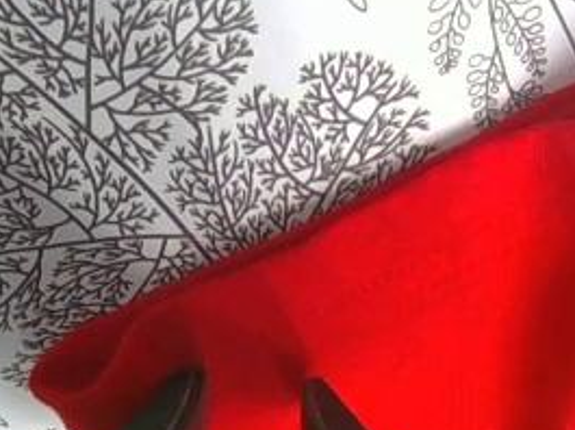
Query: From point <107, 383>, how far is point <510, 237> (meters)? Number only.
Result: 0.070
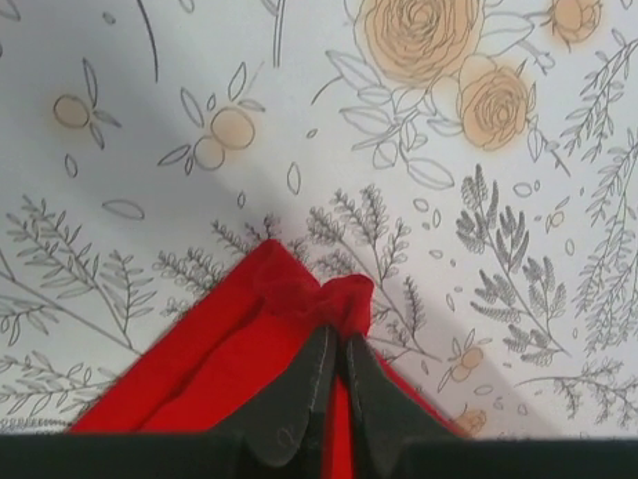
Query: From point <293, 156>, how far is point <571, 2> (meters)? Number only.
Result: 0.104
